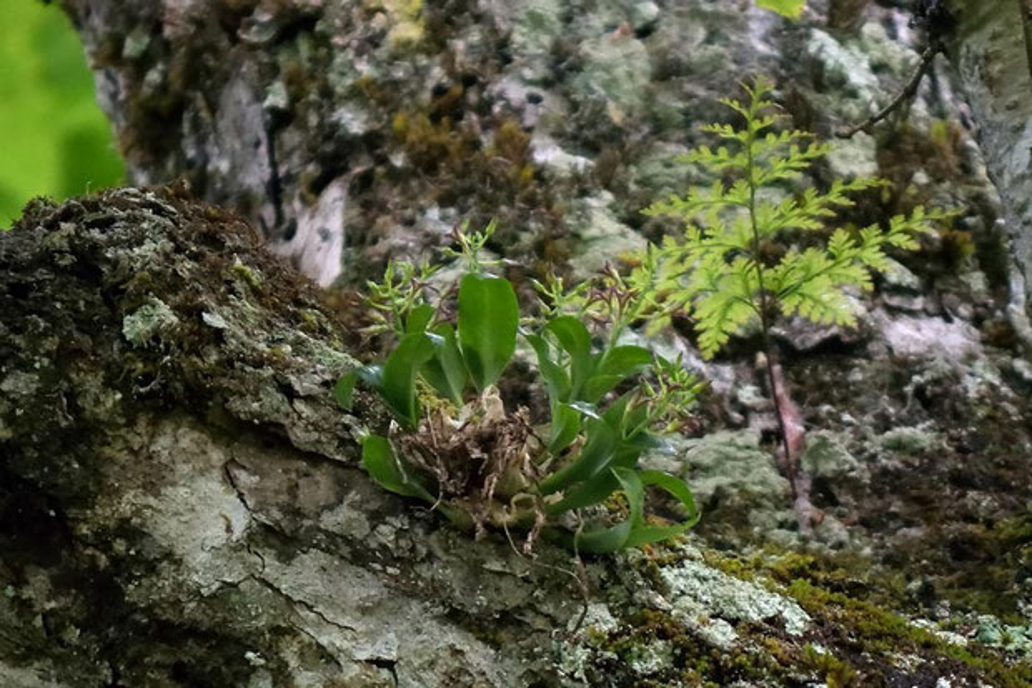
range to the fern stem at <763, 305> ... 53.3 cm
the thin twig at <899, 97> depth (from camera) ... 53.8 cm
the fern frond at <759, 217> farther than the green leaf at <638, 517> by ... 12.0 cm
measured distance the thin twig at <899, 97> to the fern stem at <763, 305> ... 9.9 cm
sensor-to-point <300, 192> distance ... 67.3 cm
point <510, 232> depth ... 61.2 cm
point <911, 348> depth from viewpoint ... 58.3 cm
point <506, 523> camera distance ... 42.1 cm
